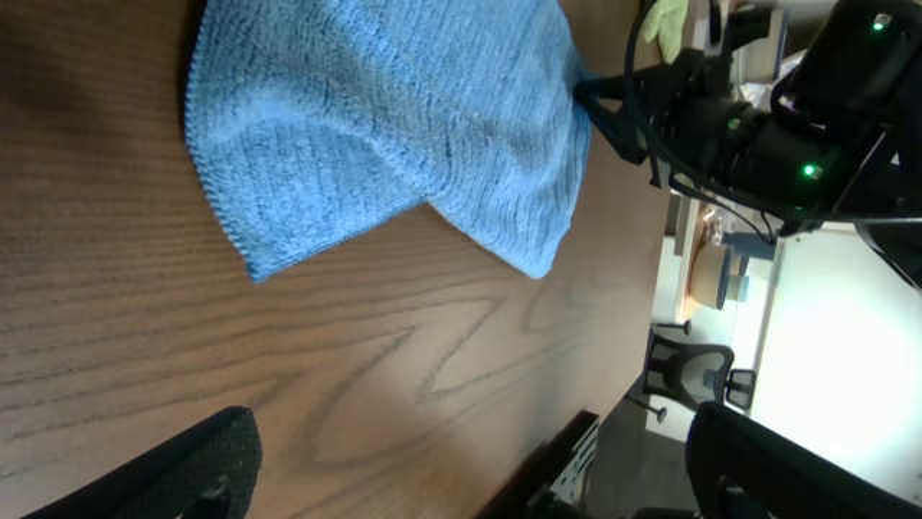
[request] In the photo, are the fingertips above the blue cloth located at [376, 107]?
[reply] no
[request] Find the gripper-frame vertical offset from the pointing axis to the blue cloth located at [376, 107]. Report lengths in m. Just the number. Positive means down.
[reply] -0.04
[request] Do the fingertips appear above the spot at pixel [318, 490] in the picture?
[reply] yes
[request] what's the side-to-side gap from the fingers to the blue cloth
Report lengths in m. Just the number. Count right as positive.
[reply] -0.04
